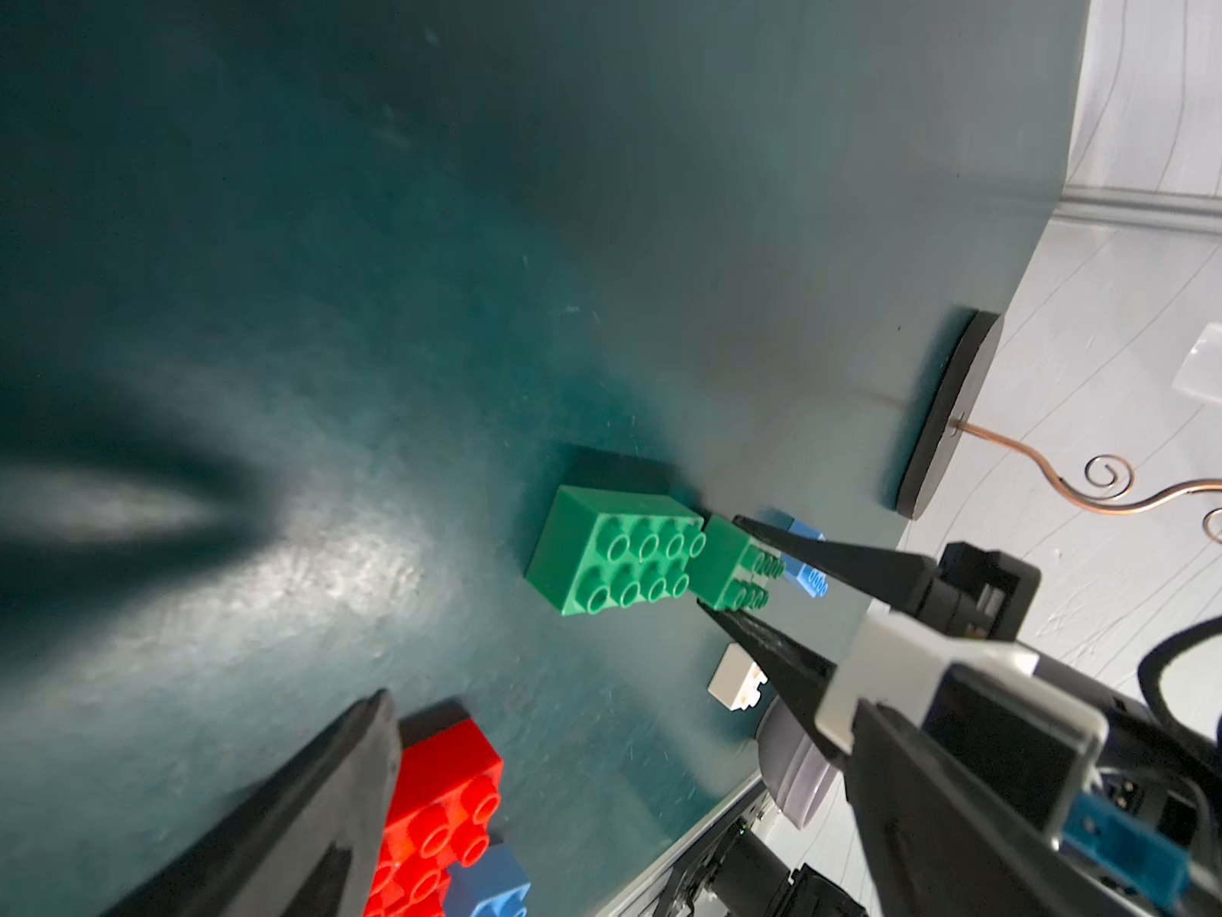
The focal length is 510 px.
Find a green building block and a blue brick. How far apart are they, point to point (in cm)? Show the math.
Green building block: at (732, 555), depth ≈ 19.9 cm
Blue brick: at (487, 889), depth ≈ 18.4 cm
Difference across the image ≈ 14.3 cm
Depth difference = 19.9 - 18.4 = 1.5 cm
Distance = sqrt(difference across the image^2 + depth difference^2) = sqrt(14.3^2 + 1.5^2) = 14.4 cm
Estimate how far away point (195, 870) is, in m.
0.061
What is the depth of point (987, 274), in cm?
48.1
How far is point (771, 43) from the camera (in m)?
0.152
